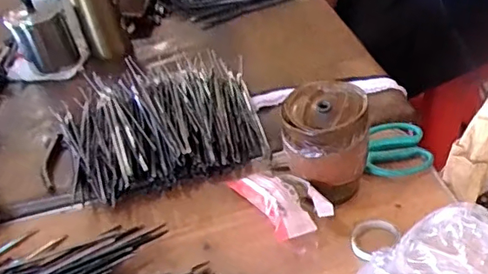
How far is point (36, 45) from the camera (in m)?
0.73
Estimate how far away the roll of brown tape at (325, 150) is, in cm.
52.2
